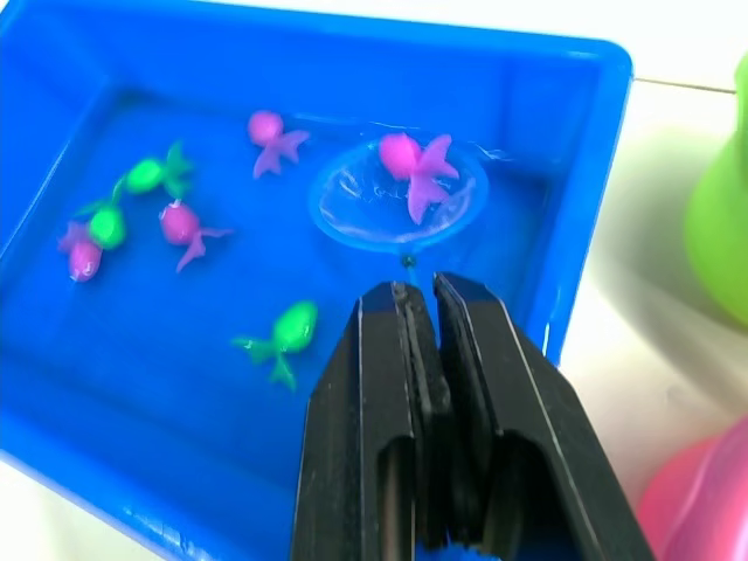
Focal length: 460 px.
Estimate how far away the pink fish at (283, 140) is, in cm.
23.9
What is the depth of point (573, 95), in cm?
17.0
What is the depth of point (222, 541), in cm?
11.3
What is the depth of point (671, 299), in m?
0.192
